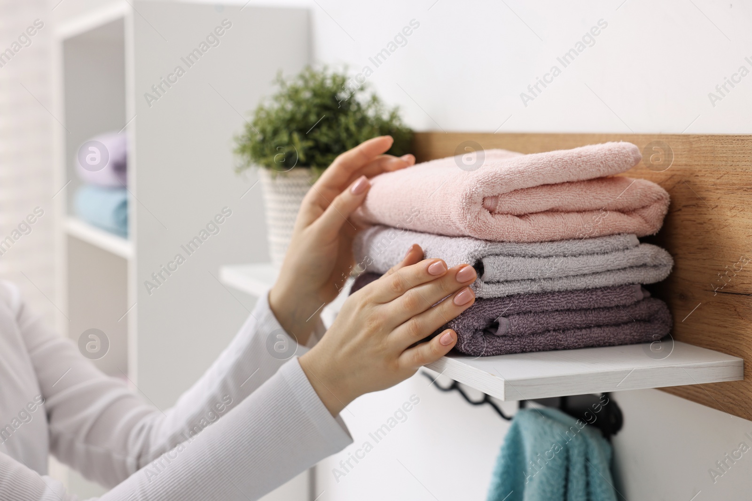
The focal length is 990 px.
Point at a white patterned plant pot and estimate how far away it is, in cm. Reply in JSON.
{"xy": [283, 206], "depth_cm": 133.9}
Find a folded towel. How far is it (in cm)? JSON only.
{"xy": [524, 260], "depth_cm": 88.1}
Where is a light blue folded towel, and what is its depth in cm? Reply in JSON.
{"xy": [104, 208], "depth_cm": 188.0}
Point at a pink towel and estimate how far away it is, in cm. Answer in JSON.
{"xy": [522, 196], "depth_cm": 88.2}
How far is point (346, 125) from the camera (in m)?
1.281
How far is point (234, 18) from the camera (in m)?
1.618
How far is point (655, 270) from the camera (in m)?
0.935
